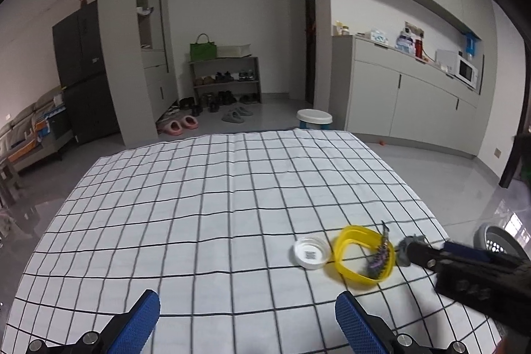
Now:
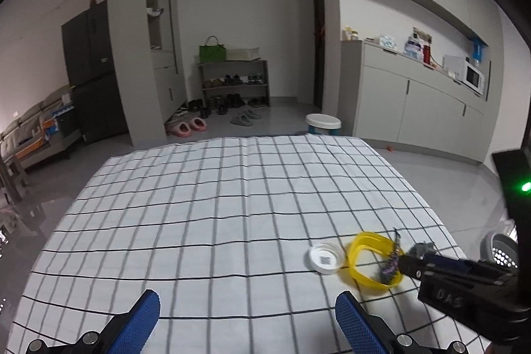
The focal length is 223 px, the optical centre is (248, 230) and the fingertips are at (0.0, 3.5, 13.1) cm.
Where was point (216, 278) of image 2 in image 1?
[200, 275]
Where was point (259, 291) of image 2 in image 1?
[243, 287]
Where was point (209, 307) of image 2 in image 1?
[192, 304]
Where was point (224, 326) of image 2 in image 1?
[206, 324]
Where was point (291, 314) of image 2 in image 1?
[275, 310]
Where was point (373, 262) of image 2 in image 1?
[361, 256]
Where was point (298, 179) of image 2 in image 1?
[284, 174]
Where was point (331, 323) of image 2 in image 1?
[316, 319]
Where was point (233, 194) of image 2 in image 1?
[219, 191]
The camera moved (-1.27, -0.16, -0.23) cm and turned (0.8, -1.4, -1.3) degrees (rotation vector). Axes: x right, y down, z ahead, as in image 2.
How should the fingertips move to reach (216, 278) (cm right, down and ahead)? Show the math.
In image 1: (200, 275)
Lens distortion: too large to triangulate
Depth by eye ≈ 22.9 cm
Right of the camera ≈ -3.3 cm
Down from the camera ≈ 5.1 cm
From the fingertips = (right, down, depth) - fingertips = (-3.3, 5.1, 22.9) - (0.0, 3.5, 13.1) = (-3.3, 1.6, 9.8) cm
Is that point where the fingertips would close? no
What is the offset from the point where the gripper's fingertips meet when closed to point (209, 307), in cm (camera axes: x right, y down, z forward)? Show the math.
In image 1: (192, 304)
Lens distortion: too large to triangulate
Depth by eye ≈ 20.4 cm
Right of the camera ≈ -3.7 cm
Down from the camera ≈ 7.4 cm
From the fingertips = (right, down, depth) - fingertips = (-3.7, 7.4, 20.4) - (0.0, 3.5, 13.1) = (-3.7, 3.9, 7.3) cm
Is that point where the fingertips would close? no
